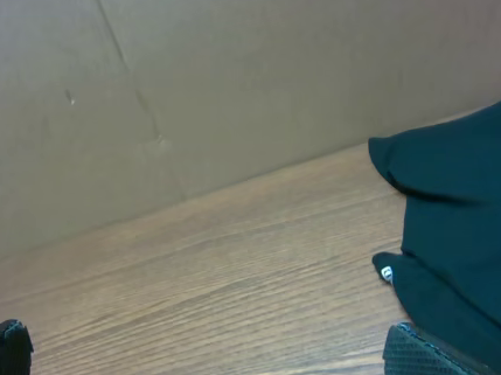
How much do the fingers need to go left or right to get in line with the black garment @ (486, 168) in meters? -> 0.294 m to the right
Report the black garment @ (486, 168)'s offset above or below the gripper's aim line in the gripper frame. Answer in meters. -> 0.061 m down
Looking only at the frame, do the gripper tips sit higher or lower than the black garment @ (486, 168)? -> lower
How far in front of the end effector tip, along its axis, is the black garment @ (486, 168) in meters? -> about 0.308 m
